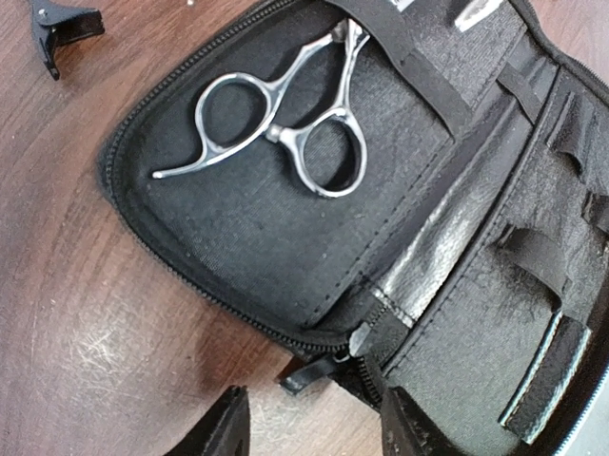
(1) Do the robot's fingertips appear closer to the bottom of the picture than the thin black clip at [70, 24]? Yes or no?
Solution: Yes.
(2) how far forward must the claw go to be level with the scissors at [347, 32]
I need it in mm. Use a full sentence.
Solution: The axial distance from the jaws to the scissors at [347, 32] is 51 millimetres.
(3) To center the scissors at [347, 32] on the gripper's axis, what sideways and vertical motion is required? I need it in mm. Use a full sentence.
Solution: The alignment correction needed for the scissors at [347, 32] in the gripper frame is 10 millimetres right and 112 millimetres up.
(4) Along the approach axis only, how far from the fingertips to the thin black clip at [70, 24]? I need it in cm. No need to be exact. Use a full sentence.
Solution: The forward distance from the fingertips along the approach axis to the thin black clip at [70, 24] is 3 centimetres.
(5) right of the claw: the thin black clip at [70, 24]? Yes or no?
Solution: no
